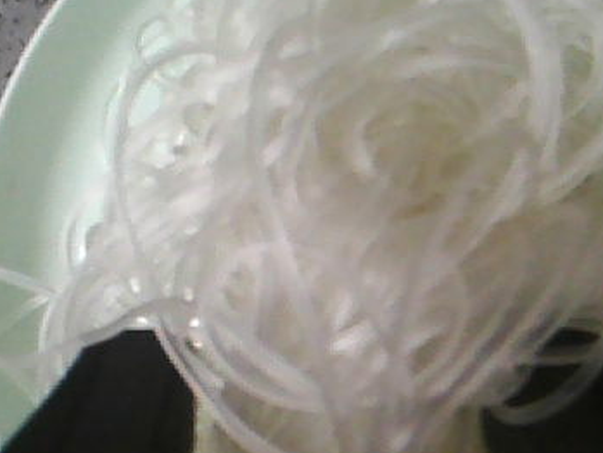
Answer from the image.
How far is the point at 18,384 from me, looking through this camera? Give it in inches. Approximately 7.1 in.
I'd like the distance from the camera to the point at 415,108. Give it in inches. Approximately 4.9 in.
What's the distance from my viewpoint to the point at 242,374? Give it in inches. Approximately 4.3 in.
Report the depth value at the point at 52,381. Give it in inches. Approximately 7.1 in.
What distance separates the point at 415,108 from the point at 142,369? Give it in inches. Approximately 2.1 in.
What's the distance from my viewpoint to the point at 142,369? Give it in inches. Approximately 4.0 in.
